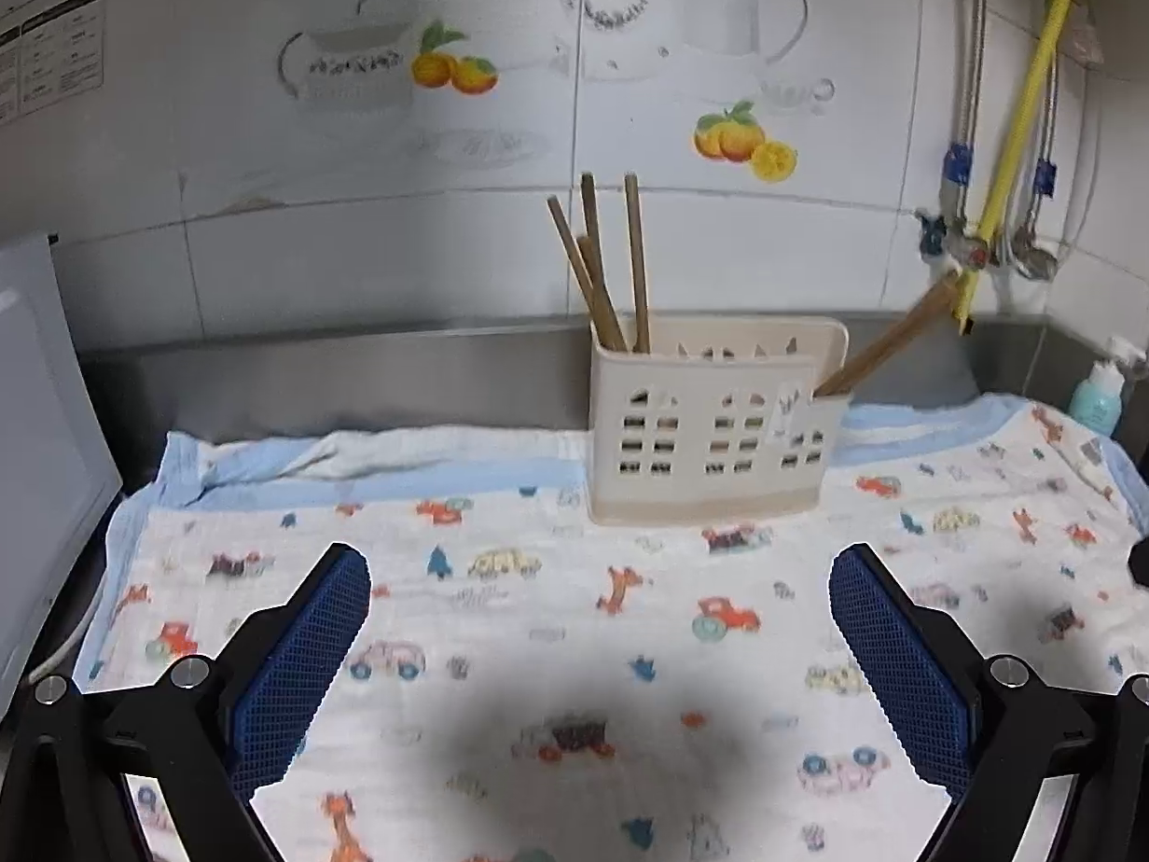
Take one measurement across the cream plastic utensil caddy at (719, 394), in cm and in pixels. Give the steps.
Actual size ≈ 15.7 cm
Opposite edges: (717, 522), (721, 317)
Size in pixels = √((721 − 717)² + (522 − 317)²) = 205 px
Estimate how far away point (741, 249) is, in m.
0.496
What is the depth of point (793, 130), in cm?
45.0
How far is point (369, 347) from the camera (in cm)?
43.7
